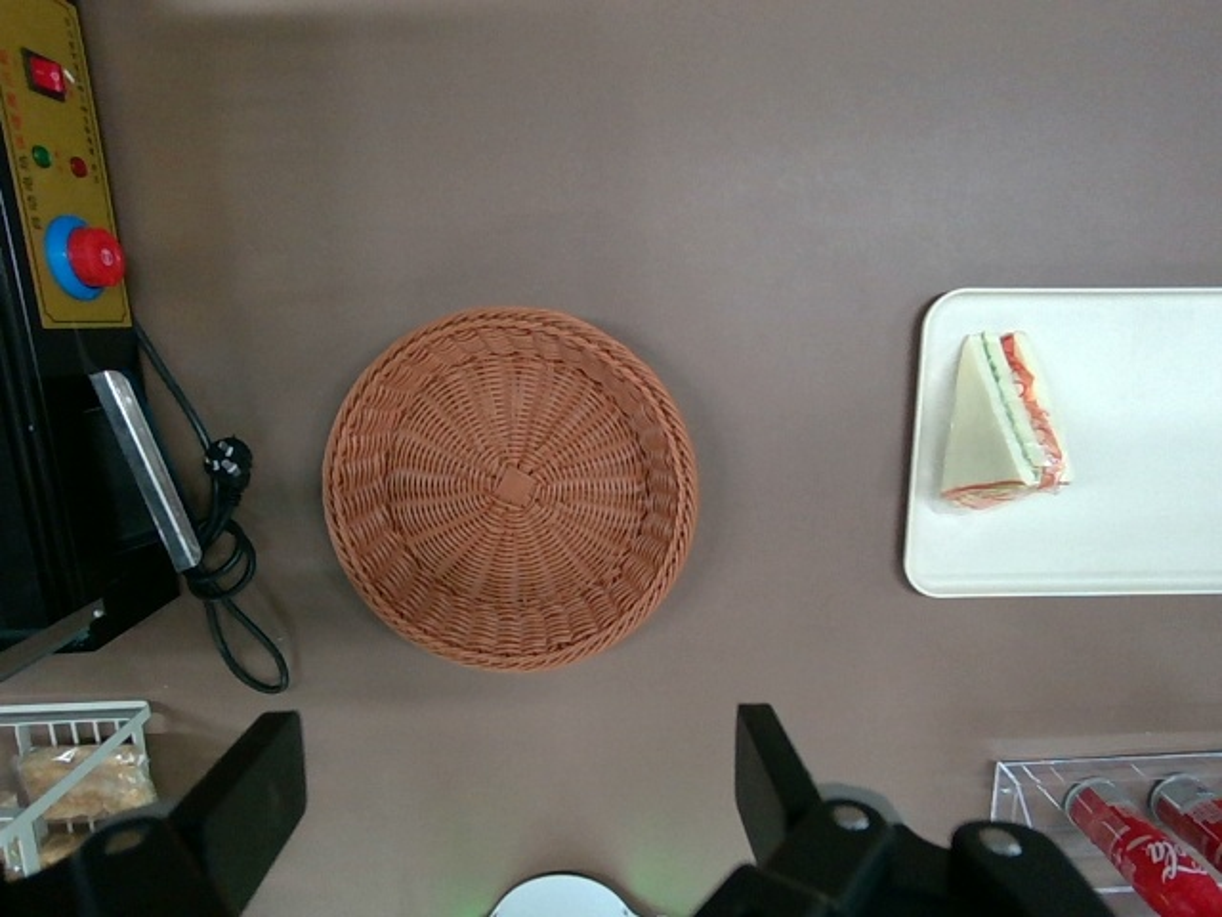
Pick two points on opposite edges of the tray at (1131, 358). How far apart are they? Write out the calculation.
Real span ≈ 26.7 cm
Opposite edges: (1063, 291), (1063, 595)
Span in the image = 595 − 291 = 304 px
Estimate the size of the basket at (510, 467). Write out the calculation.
Real span ≈ 28.7 cm
Opposite edges: (325, 489), (695, 489)
Span in the image = 695 − 325 = 370 px
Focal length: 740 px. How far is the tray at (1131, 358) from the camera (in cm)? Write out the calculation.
Distance = focal length × real span / span in the image = 740 × 26.7 / 304 = 65.0 cm
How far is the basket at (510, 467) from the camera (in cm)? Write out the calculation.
Distance = focal length × real span / span in the image = 740 × 28.7 / 370 = 57.4 cm
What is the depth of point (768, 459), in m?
0.635
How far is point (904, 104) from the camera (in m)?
0.579
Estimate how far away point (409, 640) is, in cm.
66.6
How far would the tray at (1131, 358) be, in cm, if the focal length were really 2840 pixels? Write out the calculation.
Distance = focal length × real span / span in the image = 2840 × 26.7 / 304 = 249.4 cm
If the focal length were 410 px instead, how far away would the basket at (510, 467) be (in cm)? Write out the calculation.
Distance = focal length × real span / span in the image = 410 × 28.7 / 370 = 31.8 cm
